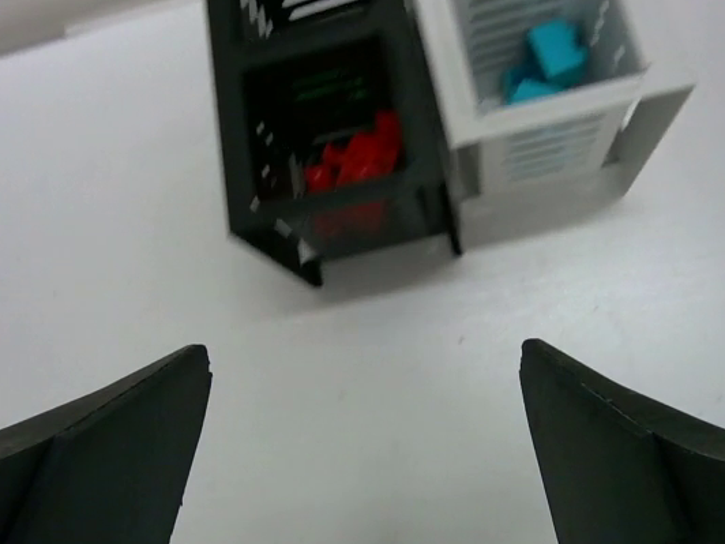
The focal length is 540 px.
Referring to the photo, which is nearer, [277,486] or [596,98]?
[596,98]

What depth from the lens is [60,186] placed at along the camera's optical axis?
455 mm

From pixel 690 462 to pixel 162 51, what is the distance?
0.50 metres

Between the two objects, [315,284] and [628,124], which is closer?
[628,124]

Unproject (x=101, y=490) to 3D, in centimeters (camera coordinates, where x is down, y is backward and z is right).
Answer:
(3.8, -9.3, -4.5)

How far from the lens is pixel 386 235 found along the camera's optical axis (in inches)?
13.09

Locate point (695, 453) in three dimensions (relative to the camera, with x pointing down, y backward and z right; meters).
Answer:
(0.024, -0.069, 0.044)

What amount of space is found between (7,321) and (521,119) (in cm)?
41.9

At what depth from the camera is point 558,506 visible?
11.5 centimetres

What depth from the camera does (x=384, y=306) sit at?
36.5cm

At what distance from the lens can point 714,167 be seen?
0.34 meters

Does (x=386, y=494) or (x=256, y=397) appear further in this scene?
(x=256, y=397)

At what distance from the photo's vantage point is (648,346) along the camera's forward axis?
0.32 metres

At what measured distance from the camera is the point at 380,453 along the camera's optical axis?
0.34 metres

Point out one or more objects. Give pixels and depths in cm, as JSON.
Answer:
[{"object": "white bin", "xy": [549, 157], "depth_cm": 28.3}, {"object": "red legos", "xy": [355, 157], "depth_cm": 32.7}]

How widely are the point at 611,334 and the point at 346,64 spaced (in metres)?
0.22

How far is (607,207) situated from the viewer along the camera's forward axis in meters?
0.34

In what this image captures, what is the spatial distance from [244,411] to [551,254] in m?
0.23
